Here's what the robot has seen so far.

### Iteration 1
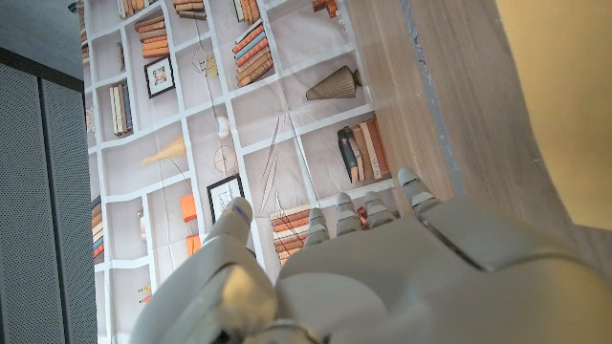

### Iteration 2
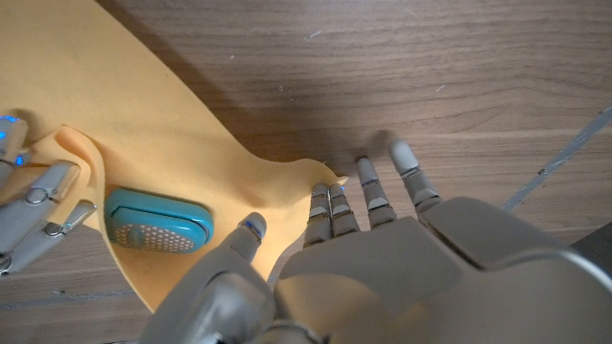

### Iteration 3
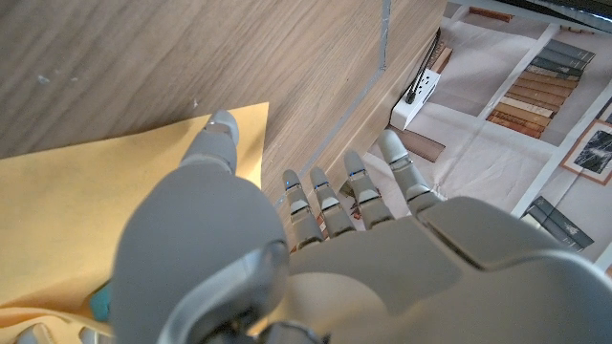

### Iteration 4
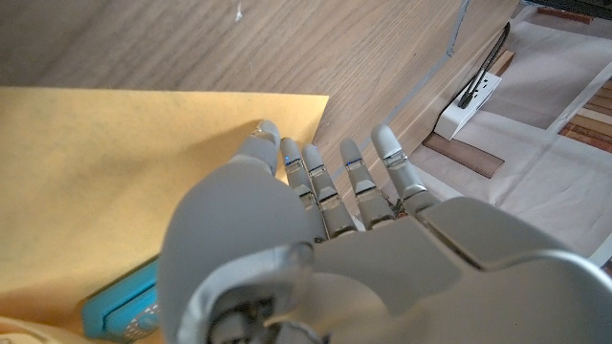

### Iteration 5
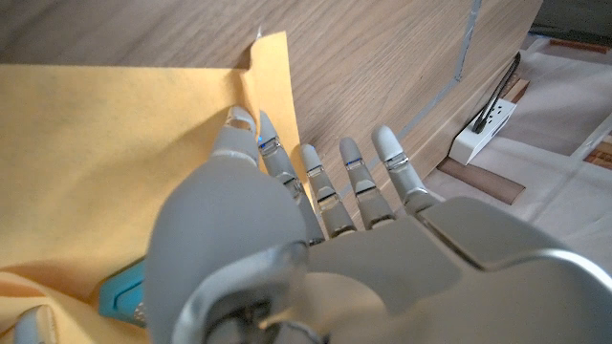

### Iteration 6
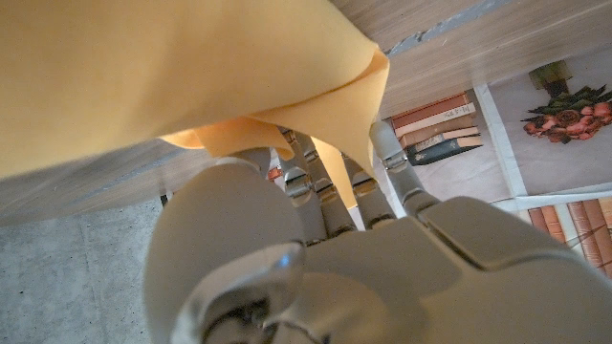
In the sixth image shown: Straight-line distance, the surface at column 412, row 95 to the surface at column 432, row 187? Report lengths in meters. The surface at column 432, row 187 lies at a distance from the surface at column 412, row 95 of about 0.168 m.
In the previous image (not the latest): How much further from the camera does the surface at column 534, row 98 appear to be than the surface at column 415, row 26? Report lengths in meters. The extra depth of the surface at column 534, row 98 over the surface at column 415, row 26 is 0.323 m.
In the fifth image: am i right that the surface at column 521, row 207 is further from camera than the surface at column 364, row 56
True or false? True
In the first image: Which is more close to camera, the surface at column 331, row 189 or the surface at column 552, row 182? Depth-wise, of the surface at column 331, row 189 and the surface at column 552, row 182, the nearer is the surface at column 552, row 182.
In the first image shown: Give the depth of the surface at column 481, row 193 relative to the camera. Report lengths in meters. The surface at column 481, row 193 lies at roughly 0.174 m from the camera.
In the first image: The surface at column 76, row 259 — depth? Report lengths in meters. The surface at column 76, row 259 lies at roughly 1.053 m from the camera.
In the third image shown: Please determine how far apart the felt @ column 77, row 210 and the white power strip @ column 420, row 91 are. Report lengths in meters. In the real scene, the felt @ column 77, row 210 and the white power strip @ column 420, row 91 are separated by 0.629 m, point to point.
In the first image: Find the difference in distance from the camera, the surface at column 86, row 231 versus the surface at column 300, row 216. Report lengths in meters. Compared with the surface at column 300, row 216, the surface at column 86, row 231 is farther from the lens by 0.626 m.
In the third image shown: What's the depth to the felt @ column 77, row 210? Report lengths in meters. The felt @ column 77, row 210 appears at a camera distance of 0.138 m.
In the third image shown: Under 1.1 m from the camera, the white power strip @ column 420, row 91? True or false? True
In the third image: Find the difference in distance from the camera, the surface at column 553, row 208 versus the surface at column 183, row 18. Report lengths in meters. Measured from the camera, the surface at column 553, row 208 sits behind the surface at column 183, row 18 by 0.294 m.
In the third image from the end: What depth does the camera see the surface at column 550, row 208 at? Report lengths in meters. In camera coordinates, the surface at column 550, row 208 has a depth of 0.397 m.
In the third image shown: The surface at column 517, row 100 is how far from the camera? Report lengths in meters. The z-distance from the camera to the surface at column 517, row 100 is 0.486 m.
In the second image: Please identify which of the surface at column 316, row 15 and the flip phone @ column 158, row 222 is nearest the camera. Of the surface at column 316, row 15 and the flip phone @ column 158, row 222, the lower depth value goes to the surface at column 316, row 15.
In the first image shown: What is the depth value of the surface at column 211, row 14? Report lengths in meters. The depth of the surface at column 211, row 14 is 0.597 m.
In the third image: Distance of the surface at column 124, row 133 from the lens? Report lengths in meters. The surface at column 124, row 133 appears at a camera distance of 0.134 m.
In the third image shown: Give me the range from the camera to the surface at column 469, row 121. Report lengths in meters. The image puts the surface at column 469, row 121 at a depth of 0.509 m.
